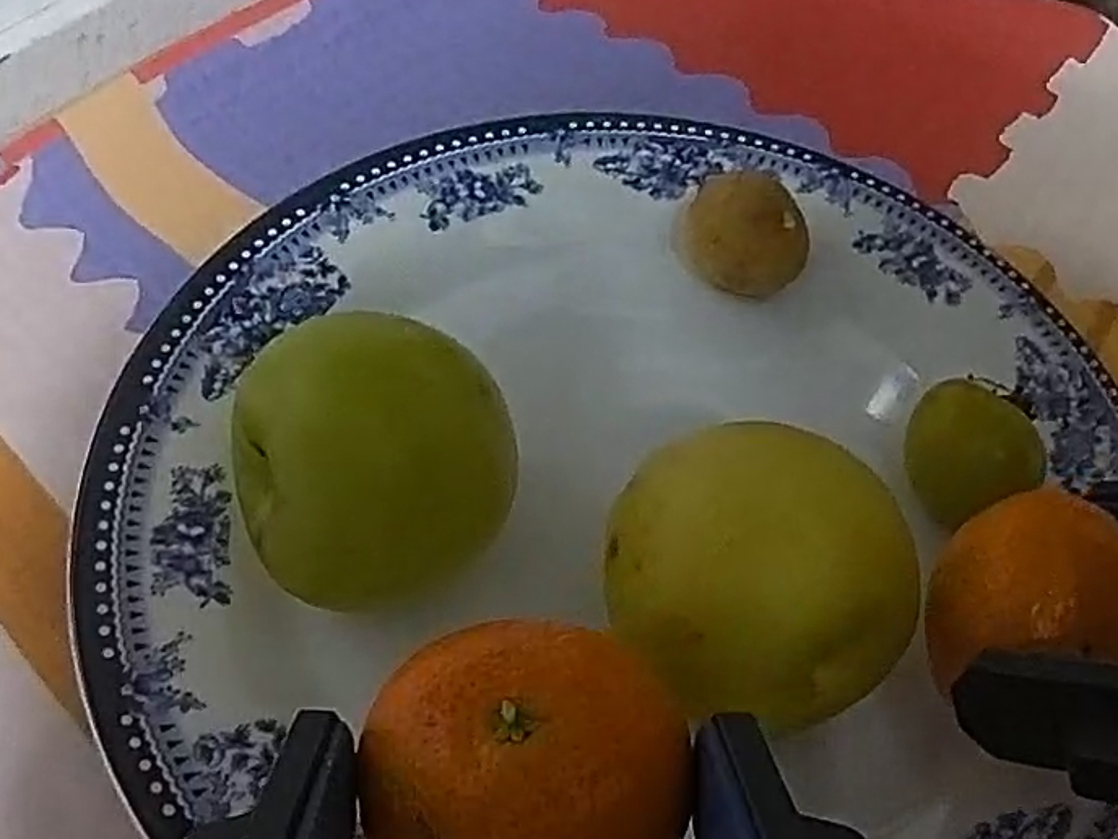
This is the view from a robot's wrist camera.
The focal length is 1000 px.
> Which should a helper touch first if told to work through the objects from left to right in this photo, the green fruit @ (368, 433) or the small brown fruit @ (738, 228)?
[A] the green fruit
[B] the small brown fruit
[A]
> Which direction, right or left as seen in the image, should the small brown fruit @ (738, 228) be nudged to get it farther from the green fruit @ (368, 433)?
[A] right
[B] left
[A]
